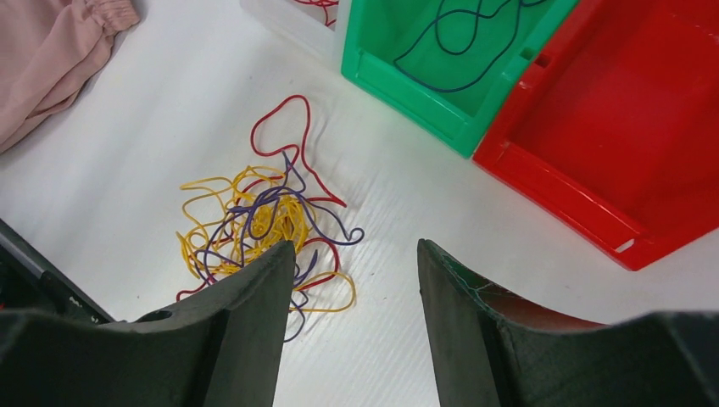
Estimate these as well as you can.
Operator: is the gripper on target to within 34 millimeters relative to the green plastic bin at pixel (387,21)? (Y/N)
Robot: Y
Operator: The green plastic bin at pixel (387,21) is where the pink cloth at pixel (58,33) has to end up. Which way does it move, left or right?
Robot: right
